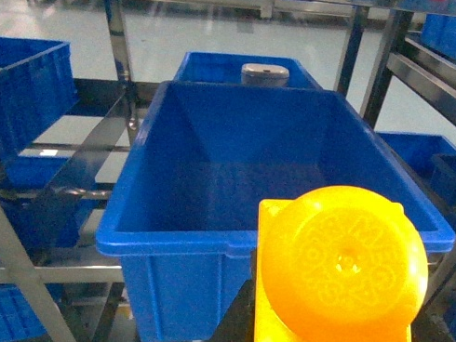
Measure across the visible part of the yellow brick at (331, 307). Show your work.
Real size: about 3.0 cm
Endpoints: (255, 303), (418, 312)
Size in pixels = sqrt((418 - 255)^2 + (312 - 303)^2) = 163 px
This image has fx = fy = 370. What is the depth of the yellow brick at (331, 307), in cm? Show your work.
Distance from the camera = focal length * real size / size in pixels = 370 * 3.0 / 163 = 6.8 cm
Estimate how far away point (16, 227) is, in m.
0.481
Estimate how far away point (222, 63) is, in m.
1.116
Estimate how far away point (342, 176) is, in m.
0.700
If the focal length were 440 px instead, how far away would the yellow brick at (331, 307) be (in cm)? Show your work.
Distance from the camera = focal length * real size / size in pixels = 440 * 3.0 / 163 = 8.1 cm
